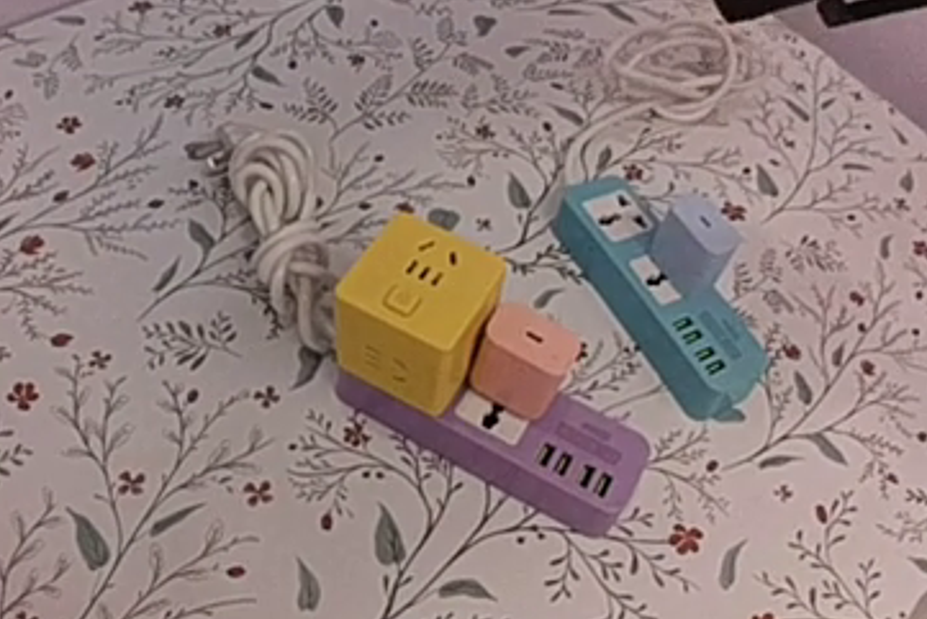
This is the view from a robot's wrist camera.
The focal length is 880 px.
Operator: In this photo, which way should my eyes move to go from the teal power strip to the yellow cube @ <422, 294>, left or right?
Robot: left
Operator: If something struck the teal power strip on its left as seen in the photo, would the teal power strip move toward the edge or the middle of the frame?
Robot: the edge
